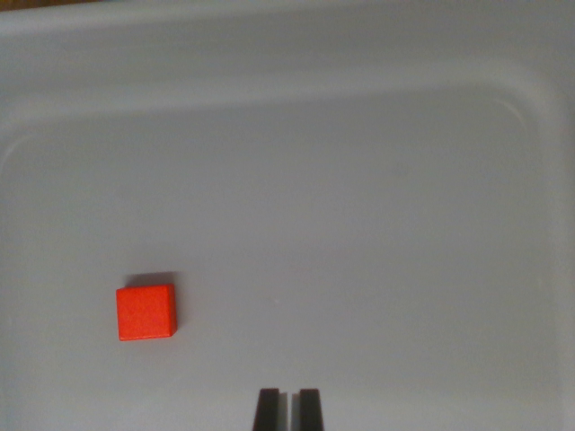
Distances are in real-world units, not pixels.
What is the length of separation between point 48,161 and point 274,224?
209 millimetres

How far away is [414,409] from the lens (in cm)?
47.9

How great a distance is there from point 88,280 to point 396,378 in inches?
11.19

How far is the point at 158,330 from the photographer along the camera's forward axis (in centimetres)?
46.5

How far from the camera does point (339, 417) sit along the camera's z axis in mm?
481

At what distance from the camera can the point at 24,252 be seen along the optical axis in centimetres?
49.1

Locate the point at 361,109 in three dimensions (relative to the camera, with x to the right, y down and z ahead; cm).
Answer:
(6.2, -9.9, 48.5)

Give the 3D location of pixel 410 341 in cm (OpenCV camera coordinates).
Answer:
(10.4, 10.5, 48.1)

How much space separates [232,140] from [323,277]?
0.481 feet

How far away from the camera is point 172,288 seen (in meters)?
0.484

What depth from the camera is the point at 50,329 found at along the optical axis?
490 mm

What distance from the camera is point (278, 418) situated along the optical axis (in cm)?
12.9

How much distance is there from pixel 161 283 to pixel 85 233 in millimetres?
81

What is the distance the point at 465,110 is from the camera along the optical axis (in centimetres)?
48.3

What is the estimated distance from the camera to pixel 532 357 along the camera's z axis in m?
0.478

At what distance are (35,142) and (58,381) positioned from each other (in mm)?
213

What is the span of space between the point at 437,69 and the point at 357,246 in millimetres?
170

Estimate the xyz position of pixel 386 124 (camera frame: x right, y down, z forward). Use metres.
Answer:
(0.084, -0.086, 0.485)
